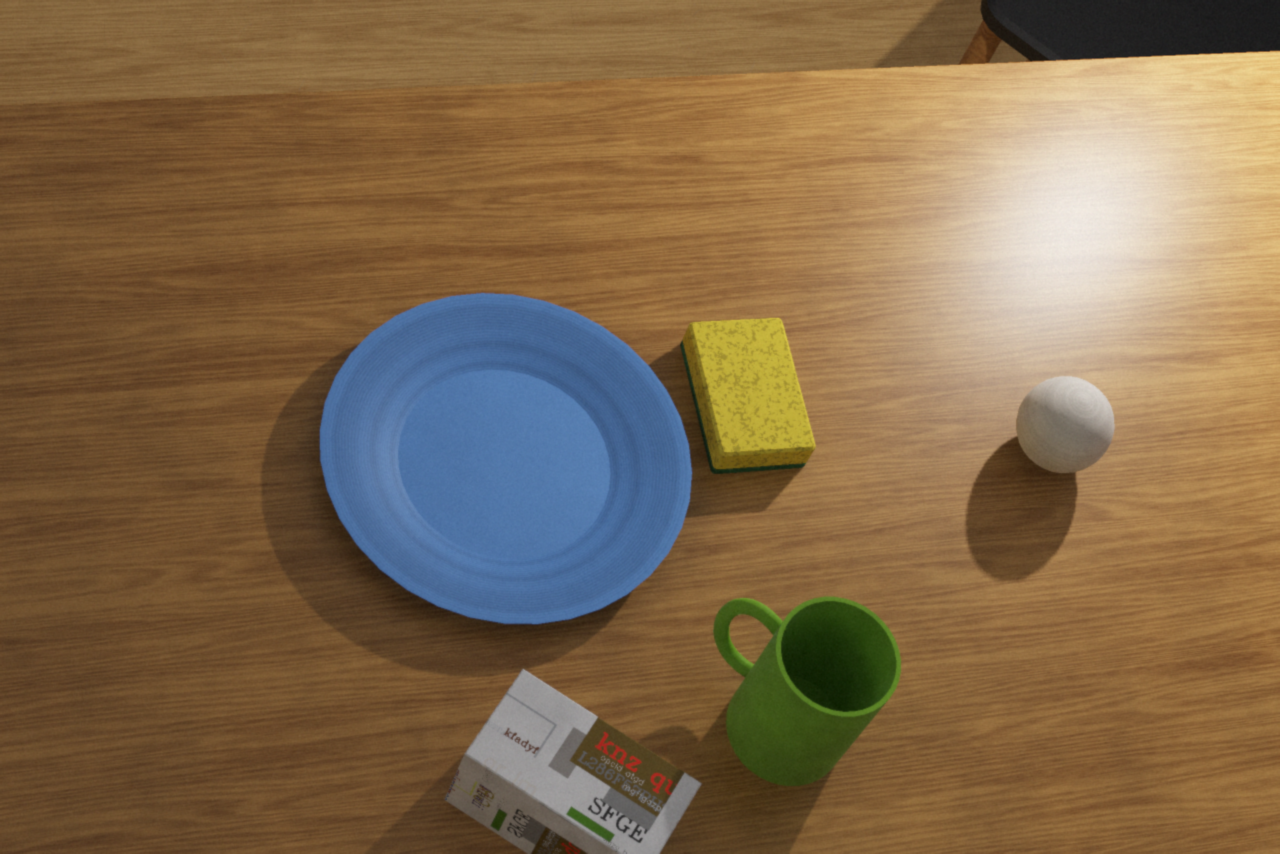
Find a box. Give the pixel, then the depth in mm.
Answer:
[567, 779], 1308 mm

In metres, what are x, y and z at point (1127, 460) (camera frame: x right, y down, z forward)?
(0.344, 0.024, 1.608)

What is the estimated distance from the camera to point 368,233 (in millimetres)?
1555

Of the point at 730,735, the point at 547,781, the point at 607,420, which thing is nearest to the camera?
the point at 547,781

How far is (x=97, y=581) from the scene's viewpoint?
138.3 cm

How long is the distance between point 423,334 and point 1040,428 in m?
0.421

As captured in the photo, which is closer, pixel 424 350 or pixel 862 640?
pixel 862 640

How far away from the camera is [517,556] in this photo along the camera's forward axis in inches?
57.22

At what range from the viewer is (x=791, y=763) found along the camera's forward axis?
4.566ft

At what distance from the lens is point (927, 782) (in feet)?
4.742

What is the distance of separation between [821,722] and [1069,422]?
1.059ft

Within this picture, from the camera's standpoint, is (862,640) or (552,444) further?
(552,444)

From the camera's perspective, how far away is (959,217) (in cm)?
168.3

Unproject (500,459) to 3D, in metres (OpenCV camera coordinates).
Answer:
(-0.091, 0.021, 1.486)

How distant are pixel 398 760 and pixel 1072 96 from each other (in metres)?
0.776

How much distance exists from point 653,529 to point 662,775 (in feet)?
0.667

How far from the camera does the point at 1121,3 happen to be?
244.3cm

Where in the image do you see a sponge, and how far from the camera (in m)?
[747,395], 1.527 m

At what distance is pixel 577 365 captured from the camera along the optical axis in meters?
1.528
